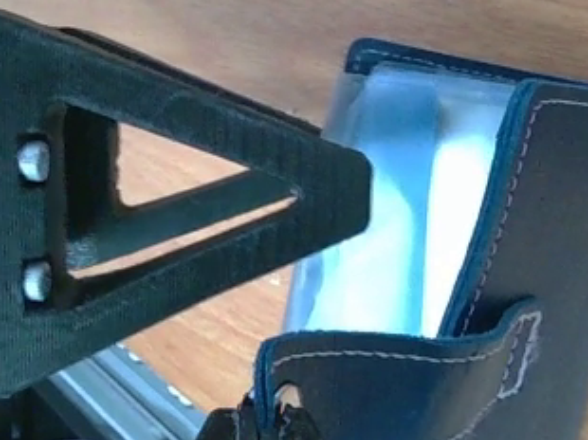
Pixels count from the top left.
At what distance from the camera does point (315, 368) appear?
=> Around 0.107 meters.
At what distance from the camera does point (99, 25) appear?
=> Around 0.345 meters.
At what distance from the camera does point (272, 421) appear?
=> Around 0.091 meters.
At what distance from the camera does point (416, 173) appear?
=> Around 0.175 meters.
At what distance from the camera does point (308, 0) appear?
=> Around 0.257 meters.
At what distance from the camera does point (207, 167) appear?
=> Around 0.296 meters.
